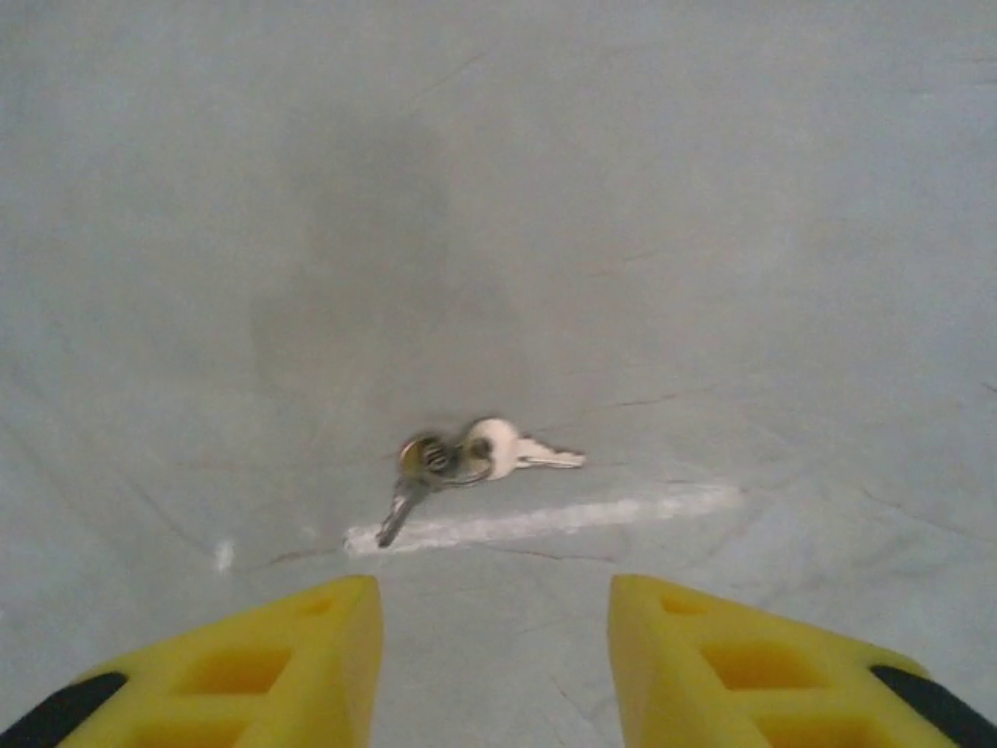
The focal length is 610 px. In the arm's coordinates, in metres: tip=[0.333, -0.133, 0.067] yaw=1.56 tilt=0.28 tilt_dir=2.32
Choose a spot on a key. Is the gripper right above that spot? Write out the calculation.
Key: pixel (468, 458)
Going straight down, the gripper lands at: (448, 473)
Error right in the image ≈ 0.005 m
Error up in the image ≈ 0.003 m
Image right, in the arm's axes = (cos(yaw), sin(yaw)) = (cos(1.56), sin(1.56)) = (0.011, 1.000)
Image up, in the arm's axes = (-sin(yaw), cos(yaw)) = (-1.000, 0.011)
Move = error right × image right + error up × image up = 0.005 × (0.011, 1.000) + 0.003 × (-1.000, 0.011) = (-0.003, 0.005) m
Goal = tip + move = (0.333, -0.133) + (-0.003, 0.005) = (0.330, -0.128) m
Distance to move = √((-0.003)² + 0.005²) = 0.006 m
Lined up (within 0.02 m)? 0.006 < 0.02, so yes
